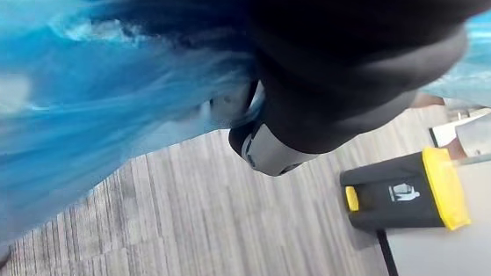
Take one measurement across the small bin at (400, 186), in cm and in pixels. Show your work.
Real size ~ 32.3 cm
Edge pixels: (393, 159), (412, 227)
Size in pixels = sqrt((412 - 393)**2 + (227 - 159)**2) = 71 px
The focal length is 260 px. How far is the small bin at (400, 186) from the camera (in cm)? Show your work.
Depth = focal length * real size / size in pixels = 260 * 32.3 / 71 = 118.3 cm
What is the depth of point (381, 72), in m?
0.054
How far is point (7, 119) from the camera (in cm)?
6.0
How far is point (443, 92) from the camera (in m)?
0.085
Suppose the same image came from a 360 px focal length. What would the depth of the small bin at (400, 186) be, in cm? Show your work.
Depth = focal length * real size / size in pixels = 360 * 32.3 / 71 = 163.8 cm
